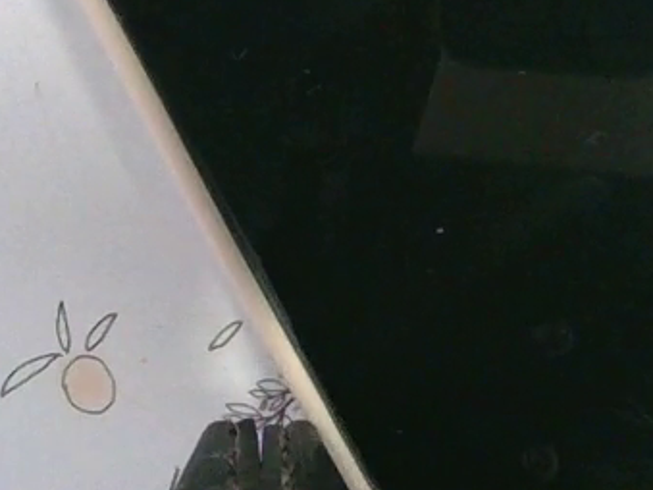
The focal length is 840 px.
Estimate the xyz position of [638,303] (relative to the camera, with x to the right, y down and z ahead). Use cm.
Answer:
(3.3, 0.6, 9.3)

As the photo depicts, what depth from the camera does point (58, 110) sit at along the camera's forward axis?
0.329 feet

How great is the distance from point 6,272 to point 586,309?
0.072 meters

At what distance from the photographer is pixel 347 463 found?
105 millimetres

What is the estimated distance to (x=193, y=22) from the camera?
0.092 meters

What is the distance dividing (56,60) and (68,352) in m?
0.039

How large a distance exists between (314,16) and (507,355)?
43 mm

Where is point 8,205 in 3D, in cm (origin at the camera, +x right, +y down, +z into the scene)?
(-4.2, -0.5, 10.6)

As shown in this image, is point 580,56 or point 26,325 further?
point 26,325

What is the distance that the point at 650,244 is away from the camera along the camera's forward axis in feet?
0.299

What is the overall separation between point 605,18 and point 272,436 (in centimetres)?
6.1

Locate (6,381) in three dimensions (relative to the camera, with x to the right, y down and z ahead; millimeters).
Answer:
(-44, 19, 114)

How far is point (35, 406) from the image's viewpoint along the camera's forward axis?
0.114 metres

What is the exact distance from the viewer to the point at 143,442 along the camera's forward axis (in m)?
0.112

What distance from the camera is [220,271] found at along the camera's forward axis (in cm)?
10.3

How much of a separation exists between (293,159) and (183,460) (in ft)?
0.146

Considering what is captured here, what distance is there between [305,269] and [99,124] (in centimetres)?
3.1

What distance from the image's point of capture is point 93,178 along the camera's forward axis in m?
0.102

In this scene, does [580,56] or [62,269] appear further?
[62,269]

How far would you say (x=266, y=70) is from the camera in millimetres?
92
